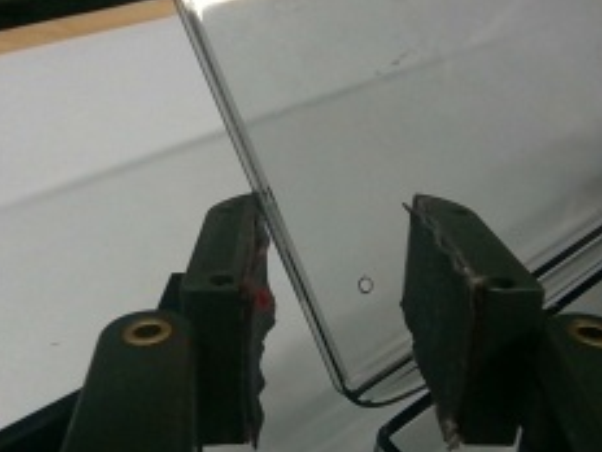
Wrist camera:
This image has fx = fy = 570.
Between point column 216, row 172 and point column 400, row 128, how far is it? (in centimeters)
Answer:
11.2 cm
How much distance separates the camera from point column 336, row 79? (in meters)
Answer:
0.118 m
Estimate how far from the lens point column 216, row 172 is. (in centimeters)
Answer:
22.2 cm
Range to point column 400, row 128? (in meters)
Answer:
0.125 m
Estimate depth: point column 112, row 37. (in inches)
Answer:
12.0 in
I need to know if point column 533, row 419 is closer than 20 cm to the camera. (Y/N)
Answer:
Y
